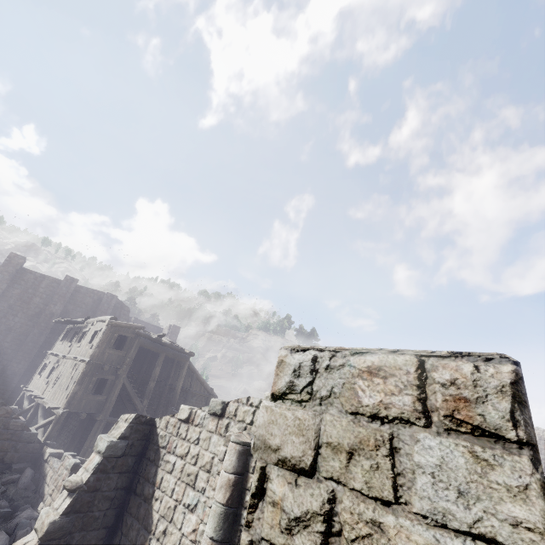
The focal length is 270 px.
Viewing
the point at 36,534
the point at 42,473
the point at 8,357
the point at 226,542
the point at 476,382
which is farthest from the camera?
the point at 8,357

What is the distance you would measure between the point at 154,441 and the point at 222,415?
3.25 meters

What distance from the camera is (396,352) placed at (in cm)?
148

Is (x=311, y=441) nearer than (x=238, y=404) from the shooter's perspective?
Yes

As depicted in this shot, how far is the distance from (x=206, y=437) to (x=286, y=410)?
8.09m

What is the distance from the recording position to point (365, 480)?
1.26 meters

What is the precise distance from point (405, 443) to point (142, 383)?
24.0m

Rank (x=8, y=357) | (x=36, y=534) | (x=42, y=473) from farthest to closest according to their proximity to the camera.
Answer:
(x=8, y=357), (x=42, y=473), (x=36, y=534)

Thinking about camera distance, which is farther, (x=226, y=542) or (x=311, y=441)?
(x=226, y=542)

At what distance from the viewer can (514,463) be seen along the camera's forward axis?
3.35 ft

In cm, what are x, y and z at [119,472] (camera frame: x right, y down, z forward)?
(-502, 656, 895)

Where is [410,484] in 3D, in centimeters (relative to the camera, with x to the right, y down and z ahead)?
(59, 91, 117)

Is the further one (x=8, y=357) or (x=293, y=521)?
(x=8, y=357)

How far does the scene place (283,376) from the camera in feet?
5.92

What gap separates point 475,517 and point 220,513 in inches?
284

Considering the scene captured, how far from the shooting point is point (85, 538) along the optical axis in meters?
8.05

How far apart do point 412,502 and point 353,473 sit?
26 centimetres

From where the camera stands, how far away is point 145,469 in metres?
9.12

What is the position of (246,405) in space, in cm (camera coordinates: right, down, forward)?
(-76, 390, 797)

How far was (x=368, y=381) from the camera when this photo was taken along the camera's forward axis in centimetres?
148

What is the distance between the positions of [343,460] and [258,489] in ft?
1.79

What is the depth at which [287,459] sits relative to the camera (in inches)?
58.9

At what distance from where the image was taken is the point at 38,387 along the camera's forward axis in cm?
1975
